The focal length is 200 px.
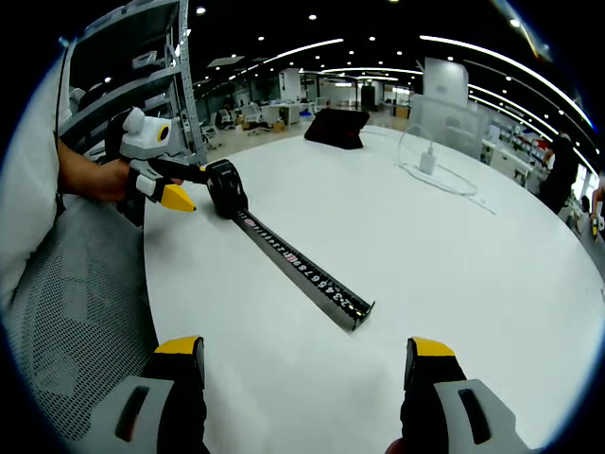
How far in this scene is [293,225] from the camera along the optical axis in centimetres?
26.3

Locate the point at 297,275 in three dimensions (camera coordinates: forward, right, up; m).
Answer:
(0.193, -0.008, -0.034)

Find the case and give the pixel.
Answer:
(228, 189)

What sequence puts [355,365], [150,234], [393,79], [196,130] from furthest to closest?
[393,79] > [196,130] > [150,234] > [355,365]

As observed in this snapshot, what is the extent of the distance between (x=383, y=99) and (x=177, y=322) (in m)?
6.46

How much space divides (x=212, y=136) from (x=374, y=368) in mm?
5270

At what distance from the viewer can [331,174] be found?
0.38 meters

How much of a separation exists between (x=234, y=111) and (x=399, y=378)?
234.65 inches

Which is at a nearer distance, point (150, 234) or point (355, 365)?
point (355, 365)

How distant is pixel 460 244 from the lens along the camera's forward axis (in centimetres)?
21.9

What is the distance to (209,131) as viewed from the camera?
13.710ft

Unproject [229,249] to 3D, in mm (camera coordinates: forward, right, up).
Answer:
(237, -95, -11)

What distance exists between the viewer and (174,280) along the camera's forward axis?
20.2 cm

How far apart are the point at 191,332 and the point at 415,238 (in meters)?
0.28

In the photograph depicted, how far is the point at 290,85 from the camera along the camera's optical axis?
4.62 metres

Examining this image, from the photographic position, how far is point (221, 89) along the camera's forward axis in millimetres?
4131

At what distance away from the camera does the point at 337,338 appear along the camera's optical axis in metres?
0.15

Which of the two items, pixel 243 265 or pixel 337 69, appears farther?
pixel 337 69
